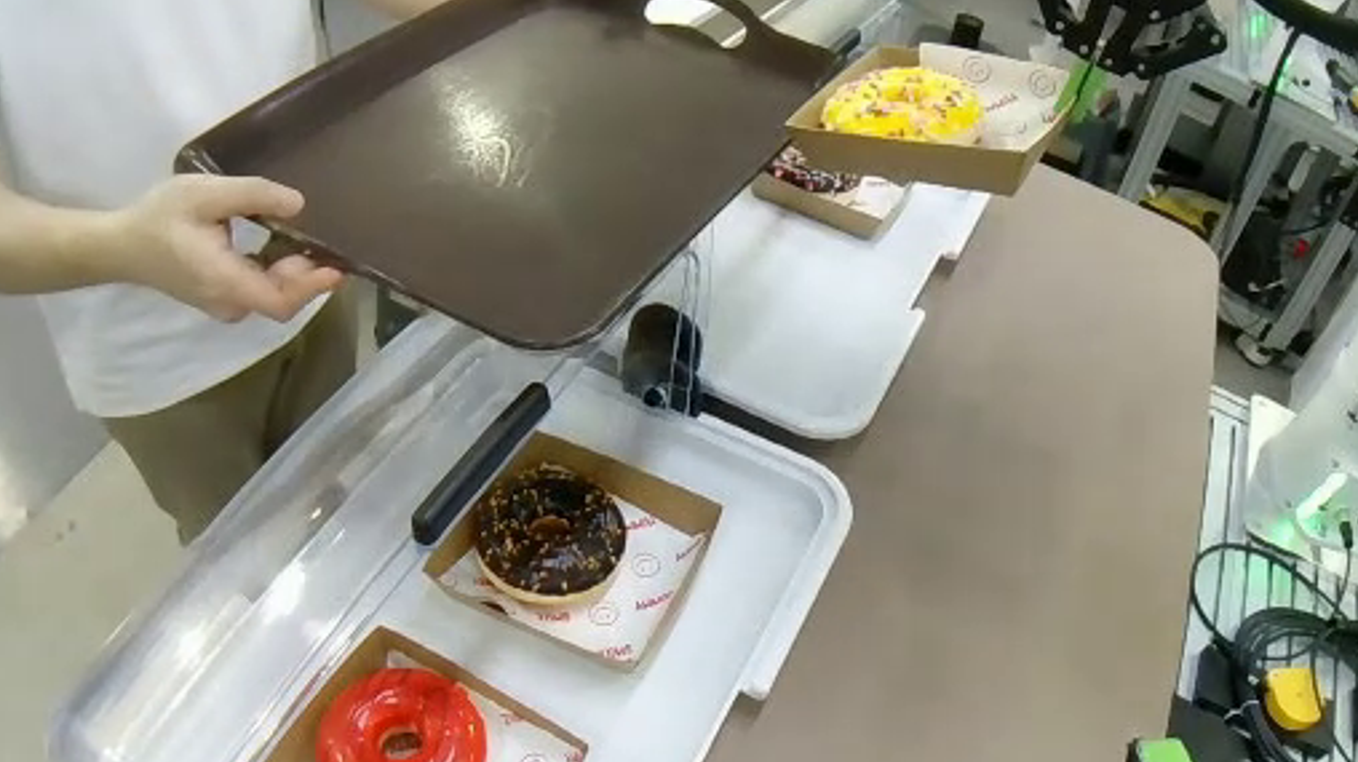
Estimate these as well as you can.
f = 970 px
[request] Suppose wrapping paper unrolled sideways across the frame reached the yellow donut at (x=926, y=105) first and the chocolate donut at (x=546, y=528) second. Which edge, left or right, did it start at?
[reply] right
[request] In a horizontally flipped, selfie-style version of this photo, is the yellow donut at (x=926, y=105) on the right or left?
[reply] left
